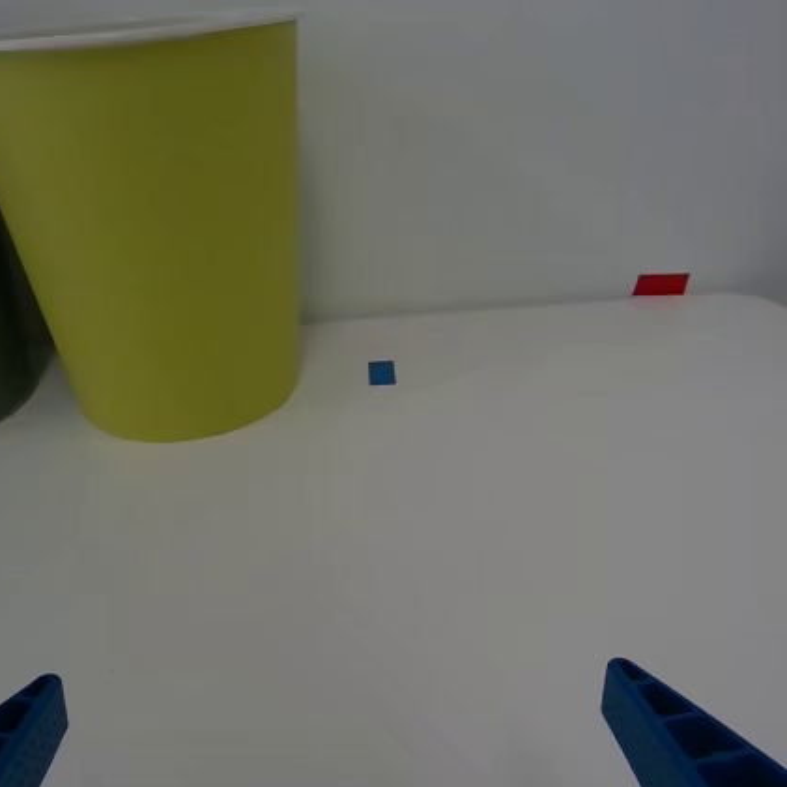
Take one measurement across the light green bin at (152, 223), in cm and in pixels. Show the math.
Real span ≈ 23.4 cm
Edges: (110, 34), (140, 440)
Span in pixels = √((140 − 110)² + (440 − 34)²) = 407 px
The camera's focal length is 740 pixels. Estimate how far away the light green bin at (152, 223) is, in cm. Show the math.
Depth = focal length × real span / span in pixels = 740 × 23.4 / 407 = 42.5 cm
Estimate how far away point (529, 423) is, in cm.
45.4
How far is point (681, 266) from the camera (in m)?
0.58
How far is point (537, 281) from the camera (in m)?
0.60
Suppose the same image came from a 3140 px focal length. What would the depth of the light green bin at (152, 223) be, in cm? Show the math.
Depth = focal length × real span / span in pixels = 3140 × 23.4 / 407 = 180.5 cm
